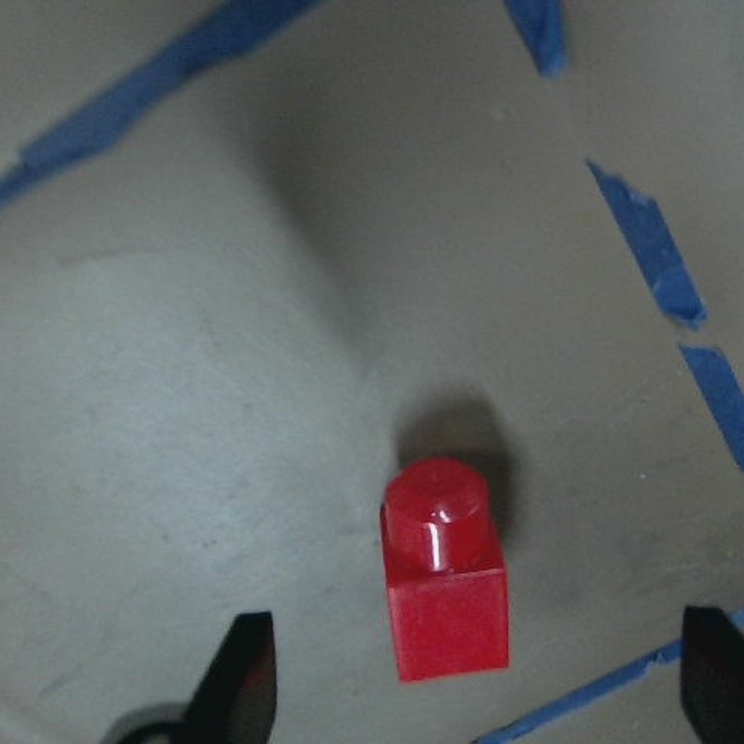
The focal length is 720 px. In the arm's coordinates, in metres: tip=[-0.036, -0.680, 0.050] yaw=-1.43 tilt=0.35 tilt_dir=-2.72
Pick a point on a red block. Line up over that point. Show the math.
Red block: pixel (445, 594)
Spot straight below the gripper: (458, 561)
Error right in the picture ≈ -0.003 m
Error up in the picture ≈ -0.010 m
Picture right, in the arm's axes = (cos(yaw), sin(yaw)) = (cos(-1.43), sin(-1.43)) = (0.140, -0.990)
Picture up, in the arm's axes = (-sin(yaw), cos(yaw)) = (0.990, 0.140)
Move = error right · picture right + error up · picture up = -0.003 · (0.140, -0.990) + (-0.010) · (0.990, 0.140) = (-0.010, 0.002) m
New position = tip + move = (-0.036, -0.680) + (-0.010, 0.002) = (-0.046, -0.678) m
Length of the move = √((-0.010)² + 0.002²) = 0.010 m
Lined up to begin with (within 0.02 m)? 0.010 < 0.02, so yes
